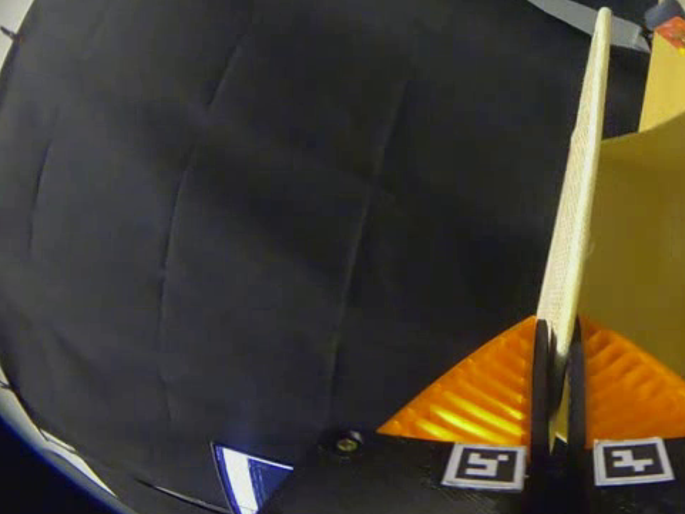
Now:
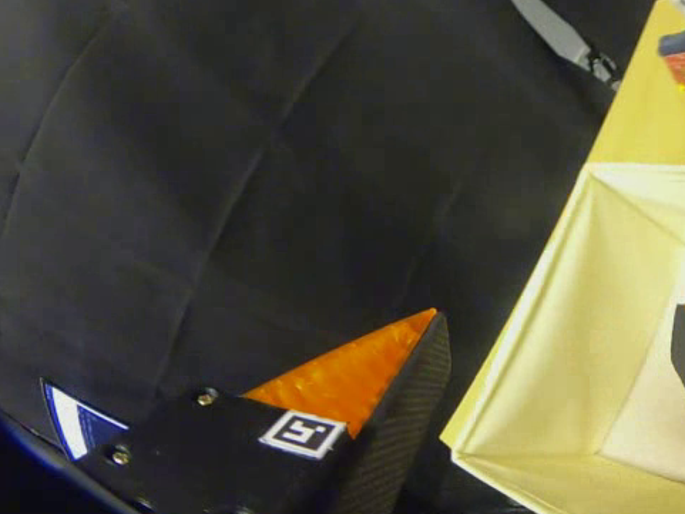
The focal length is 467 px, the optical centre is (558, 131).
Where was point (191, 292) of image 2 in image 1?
[337, 337]
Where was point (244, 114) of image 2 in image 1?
[342, 175]
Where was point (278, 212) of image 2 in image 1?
[398, 250]
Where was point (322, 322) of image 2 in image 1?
[463, 339]
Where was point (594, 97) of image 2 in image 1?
hidden
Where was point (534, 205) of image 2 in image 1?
hidden
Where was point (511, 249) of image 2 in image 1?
hidden
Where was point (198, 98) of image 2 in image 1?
[297, 172]
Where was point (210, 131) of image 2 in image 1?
[316, 196]
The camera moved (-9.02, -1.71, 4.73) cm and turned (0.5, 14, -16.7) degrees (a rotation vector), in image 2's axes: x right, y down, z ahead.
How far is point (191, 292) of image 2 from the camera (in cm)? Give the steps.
Match in image 1: (337, 337)
Lens distortion: too large to triangulate
Estimated depth ≈ 57.4 cm
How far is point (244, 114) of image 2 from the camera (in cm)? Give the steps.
Match in image 1: (342, 175)
Lens distortion: too large to triangulate
Estimated depth ≈ 66.9 cm
